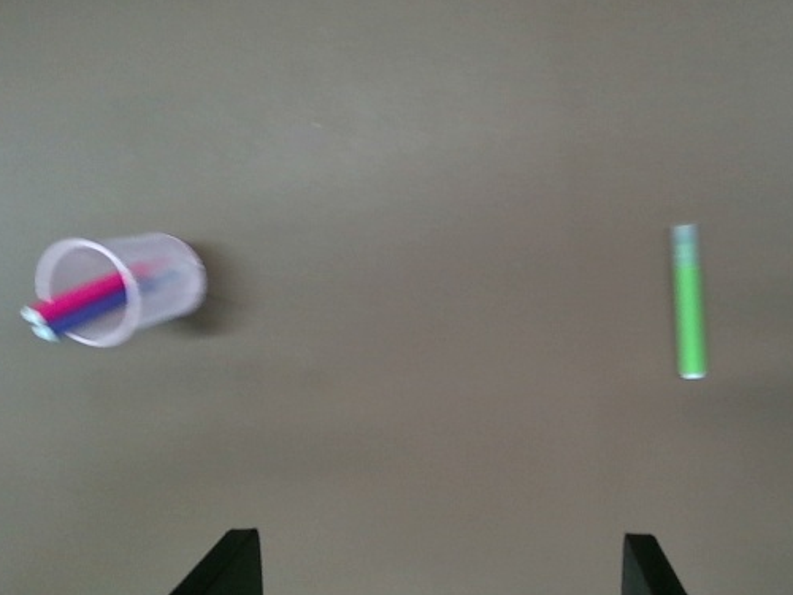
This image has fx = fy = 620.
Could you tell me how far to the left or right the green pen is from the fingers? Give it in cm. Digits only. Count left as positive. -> -18.9
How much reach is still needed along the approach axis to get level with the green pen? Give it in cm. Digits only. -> 36.5
